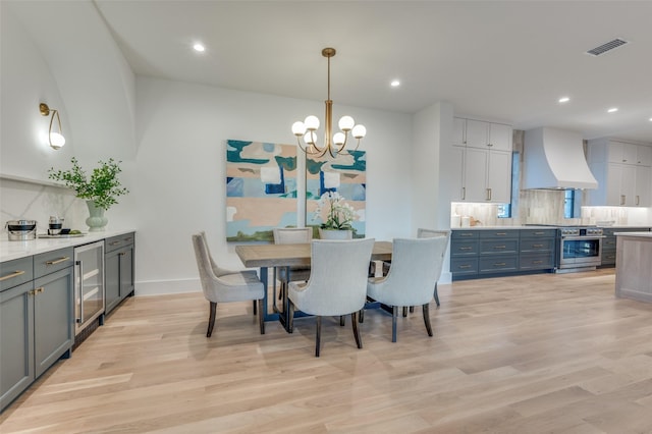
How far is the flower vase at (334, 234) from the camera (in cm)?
312.5
